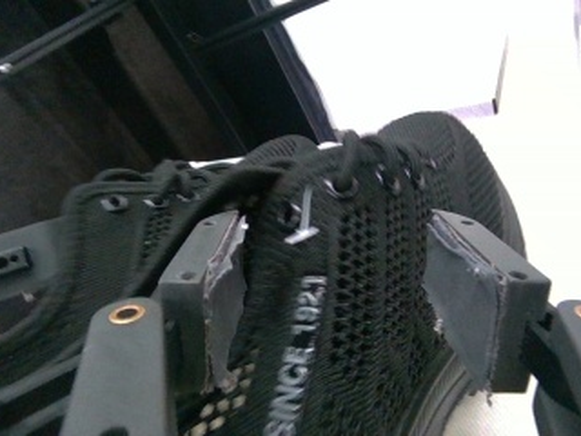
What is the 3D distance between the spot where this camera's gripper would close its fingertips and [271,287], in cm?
3.8

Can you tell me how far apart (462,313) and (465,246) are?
0.050 feet

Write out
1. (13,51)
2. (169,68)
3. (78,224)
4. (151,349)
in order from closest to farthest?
(151,349) → (78,224) → (13,51) → (169,68)

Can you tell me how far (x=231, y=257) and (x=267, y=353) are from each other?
5.6cm

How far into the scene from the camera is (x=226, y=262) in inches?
3.49

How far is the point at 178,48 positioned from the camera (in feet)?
4.56

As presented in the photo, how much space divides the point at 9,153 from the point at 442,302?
4.198ft

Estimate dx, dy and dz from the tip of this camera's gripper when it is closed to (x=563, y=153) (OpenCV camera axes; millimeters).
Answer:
(306, -82, 336)

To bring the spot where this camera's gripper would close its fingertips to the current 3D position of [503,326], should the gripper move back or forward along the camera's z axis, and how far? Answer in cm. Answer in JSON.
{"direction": "back", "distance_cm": 3.7}

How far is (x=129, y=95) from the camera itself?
4.465ft

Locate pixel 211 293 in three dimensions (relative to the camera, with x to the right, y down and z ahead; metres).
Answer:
(-0.016, 0.015, 0.078)

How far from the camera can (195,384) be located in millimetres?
80

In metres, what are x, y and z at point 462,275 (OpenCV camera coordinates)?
(0.039, 0.013, 0.088)

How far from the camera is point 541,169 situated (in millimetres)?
446

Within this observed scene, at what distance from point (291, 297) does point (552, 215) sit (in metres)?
0.37

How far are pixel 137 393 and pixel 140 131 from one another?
4.832 feet

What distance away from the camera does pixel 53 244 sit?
0.17 metres

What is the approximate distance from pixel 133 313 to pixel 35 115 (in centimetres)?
130.1

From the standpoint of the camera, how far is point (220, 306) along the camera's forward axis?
0.278 feet

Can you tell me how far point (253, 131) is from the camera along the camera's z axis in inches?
64.43

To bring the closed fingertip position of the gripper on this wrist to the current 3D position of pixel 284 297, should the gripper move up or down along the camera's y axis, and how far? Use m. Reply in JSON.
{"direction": "down", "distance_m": 0.021}

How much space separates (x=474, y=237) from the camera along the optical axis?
91mm

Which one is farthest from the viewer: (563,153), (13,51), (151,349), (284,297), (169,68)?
(169,68)

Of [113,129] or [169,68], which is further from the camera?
[169,68]

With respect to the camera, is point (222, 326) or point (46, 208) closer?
point (222, 326)

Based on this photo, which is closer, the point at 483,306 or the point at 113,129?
the point at 483,306

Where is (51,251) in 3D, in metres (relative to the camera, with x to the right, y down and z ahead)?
(-0.099, 0.014, 0.166)
